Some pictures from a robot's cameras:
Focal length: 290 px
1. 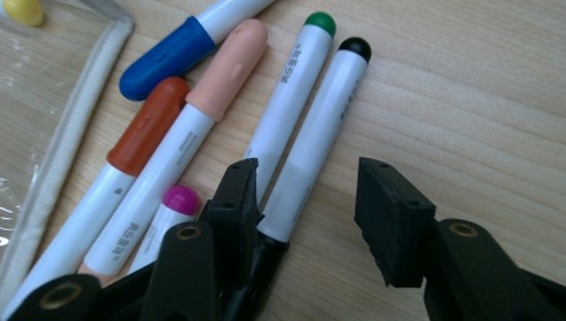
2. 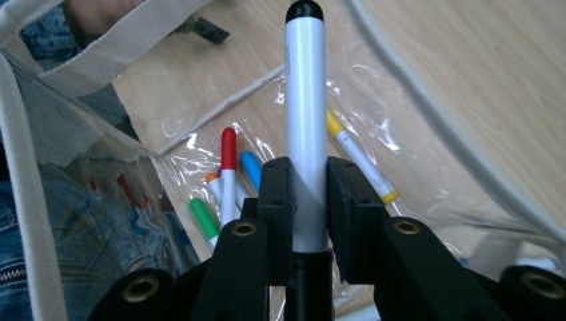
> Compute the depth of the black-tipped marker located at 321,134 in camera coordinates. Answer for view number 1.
about 11.6 centimeters
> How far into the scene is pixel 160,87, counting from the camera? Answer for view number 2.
about 35.2 centimeters
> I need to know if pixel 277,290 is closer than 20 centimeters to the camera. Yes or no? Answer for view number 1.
yes
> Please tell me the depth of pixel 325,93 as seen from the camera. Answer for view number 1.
about 11.8 centimeters
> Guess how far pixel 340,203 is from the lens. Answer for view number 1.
about 12.6 centimeters
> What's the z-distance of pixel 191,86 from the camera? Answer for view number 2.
about 35.1 centimeters
